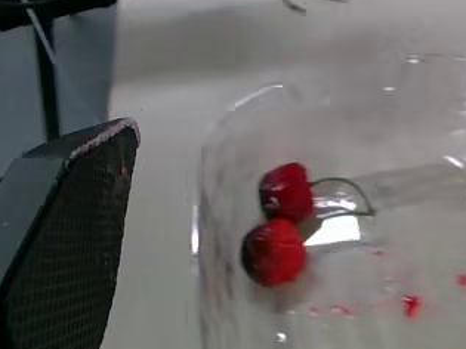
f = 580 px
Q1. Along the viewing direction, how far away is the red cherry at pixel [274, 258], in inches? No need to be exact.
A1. 11 inches.

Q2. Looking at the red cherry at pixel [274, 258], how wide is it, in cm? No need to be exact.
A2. 3 centimetres.

